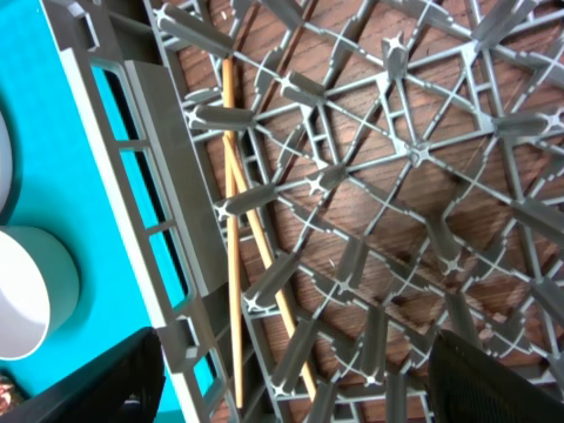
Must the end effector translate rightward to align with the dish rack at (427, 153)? yes
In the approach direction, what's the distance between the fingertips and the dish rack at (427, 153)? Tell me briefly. The axial distance from the jaws to the dish rack at (427, 153) is 17.2 centimetres.
